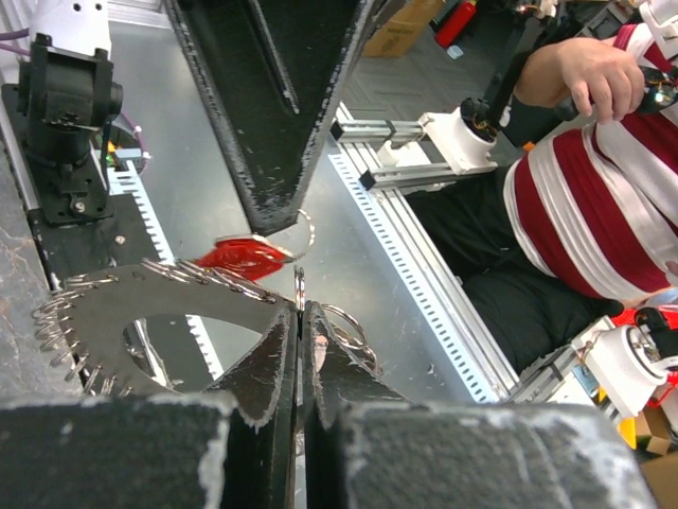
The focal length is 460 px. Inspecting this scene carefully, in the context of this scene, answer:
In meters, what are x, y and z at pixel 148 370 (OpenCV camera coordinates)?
(-0.186, 0.113, 0.432)

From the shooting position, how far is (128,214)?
0.511m

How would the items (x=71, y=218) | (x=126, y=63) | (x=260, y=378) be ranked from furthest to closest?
(x=126, y=63) > (x=71, y=218) > (x=260, y=378)

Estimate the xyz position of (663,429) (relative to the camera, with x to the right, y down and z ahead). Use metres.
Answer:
(1.541, 0.836, 2.279)

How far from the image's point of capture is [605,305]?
0.961m

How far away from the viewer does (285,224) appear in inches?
5.35

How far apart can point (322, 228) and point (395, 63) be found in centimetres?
288.5

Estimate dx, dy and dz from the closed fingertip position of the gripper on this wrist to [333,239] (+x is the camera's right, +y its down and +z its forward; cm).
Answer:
(0.3, -4.2, 53.4)

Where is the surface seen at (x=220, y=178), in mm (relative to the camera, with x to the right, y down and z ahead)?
(-164, -104, 622)

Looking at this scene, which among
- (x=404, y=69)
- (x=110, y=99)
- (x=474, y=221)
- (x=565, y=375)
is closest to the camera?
(x=110, y=99)

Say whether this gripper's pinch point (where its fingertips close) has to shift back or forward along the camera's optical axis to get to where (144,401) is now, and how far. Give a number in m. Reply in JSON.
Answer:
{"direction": "back", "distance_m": 0.116}

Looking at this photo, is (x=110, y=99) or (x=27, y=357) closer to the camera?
(x=27, y=357)

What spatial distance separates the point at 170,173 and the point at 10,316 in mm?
260

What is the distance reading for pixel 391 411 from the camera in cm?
3.4

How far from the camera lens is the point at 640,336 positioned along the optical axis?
2.723ft

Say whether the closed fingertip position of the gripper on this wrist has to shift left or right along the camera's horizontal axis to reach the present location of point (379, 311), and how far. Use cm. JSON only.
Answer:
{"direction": "right", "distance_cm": 6.9}

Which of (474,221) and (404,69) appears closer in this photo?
(474,221)

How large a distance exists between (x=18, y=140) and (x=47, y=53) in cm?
14.9

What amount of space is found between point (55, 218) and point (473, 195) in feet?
2.632

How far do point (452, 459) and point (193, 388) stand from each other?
46.1 cm

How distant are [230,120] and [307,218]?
21.13 inches

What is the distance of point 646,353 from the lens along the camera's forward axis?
81.4 cm

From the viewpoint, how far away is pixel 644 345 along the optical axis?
822 millimetres

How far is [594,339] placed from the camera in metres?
0.836

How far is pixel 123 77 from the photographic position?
2.041ft

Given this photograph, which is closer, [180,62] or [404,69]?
[180,62]

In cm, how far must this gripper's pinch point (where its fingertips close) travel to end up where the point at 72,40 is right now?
38.8
